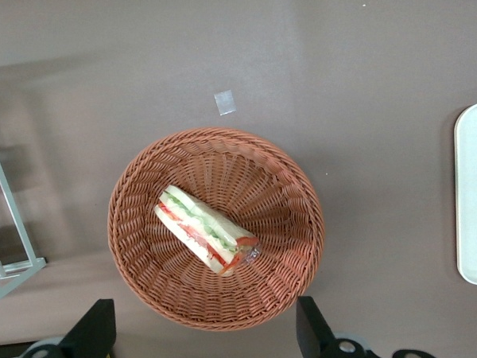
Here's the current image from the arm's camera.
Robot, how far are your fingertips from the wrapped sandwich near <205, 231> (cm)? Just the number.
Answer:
20.9
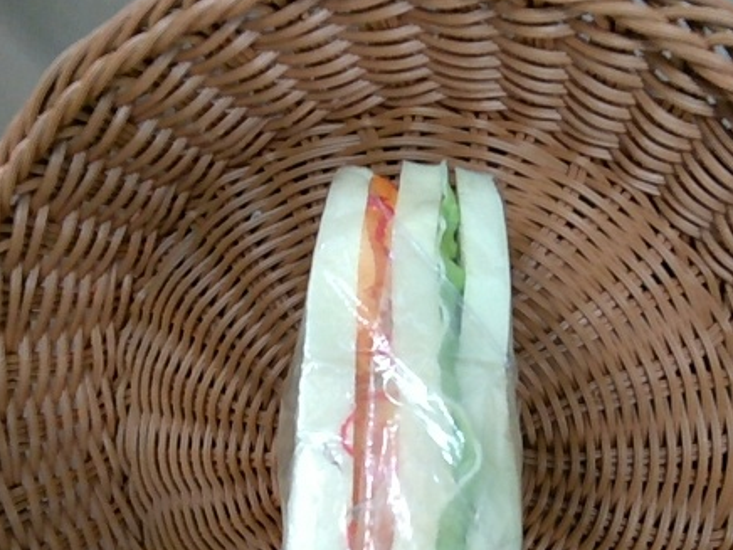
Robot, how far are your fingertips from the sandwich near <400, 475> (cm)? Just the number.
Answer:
3.7
